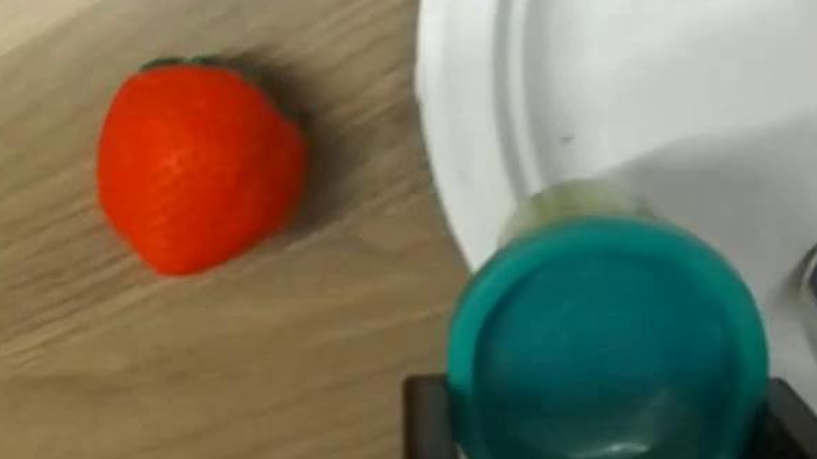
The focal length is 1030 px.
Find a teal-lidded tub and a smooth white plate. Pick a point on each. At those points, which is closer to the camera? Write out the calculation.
Teal-lidded tub: pixel (609, 365), depth ≈ 16.5 cm
Smooth white plate: pixel (714, 27), depth ≈ 22.6 cm
Comparison: 16.5 < 22.6
Closer: teal-lidded tub
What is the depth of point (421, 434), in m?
0.144
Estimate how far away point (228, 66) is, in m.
0.246
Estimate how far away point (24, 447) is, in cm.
30.1
